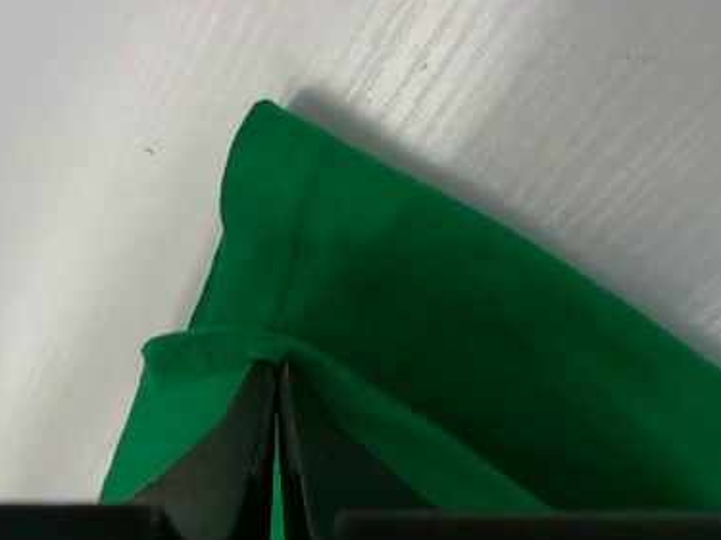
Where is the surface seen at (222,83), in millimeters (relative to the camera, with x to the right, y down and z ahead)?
(-34, -46, 184)

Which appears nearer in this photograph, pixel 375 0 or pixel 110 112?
pixel 375 0

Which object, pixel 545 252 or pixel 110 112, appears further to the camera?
pixel 110 112

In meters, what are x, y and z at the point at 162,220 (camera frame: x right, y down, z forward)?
(-0.056, -0.014, 0.208)

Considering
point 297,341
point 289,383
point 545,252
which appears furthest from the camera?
point 297,341

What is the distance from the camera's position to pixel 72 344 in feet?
0.811

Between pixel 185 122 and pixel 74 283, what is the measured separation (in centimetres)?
7.8

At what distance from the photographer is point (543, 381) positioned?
6.33 inches

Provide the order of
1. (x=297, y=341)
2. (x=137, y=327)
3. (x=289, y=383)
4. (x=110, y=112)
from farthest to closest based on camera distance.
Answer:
1. (x=137, y=327)
2. (x=110, y=112)
3. (x=297, y=341)
4. (x=289, y=383)

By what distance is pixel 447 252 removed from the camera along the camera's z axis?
163mm

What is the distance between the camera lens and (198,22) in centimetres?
18.2

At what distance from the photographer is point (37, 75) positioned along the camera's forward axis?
21.5 cm

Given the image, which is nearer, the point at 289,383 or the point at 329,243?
the point at 289,383

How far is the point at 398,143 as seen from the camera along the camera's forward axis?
0.166 metres

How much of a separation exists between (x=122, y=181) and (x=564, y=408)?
133 millimetres

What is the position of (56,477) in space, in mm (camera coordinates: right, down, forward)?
(-117, 80, 280)

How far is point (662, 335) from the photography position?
14.9 centimetres

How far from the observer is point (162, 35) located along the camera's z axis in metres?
0.188

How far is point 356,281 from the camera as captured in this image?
174mm

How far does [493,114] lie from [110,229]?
122 mm

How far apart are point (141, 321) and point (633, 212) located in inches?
5.69

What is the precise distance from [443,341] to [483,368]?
0.41 inches
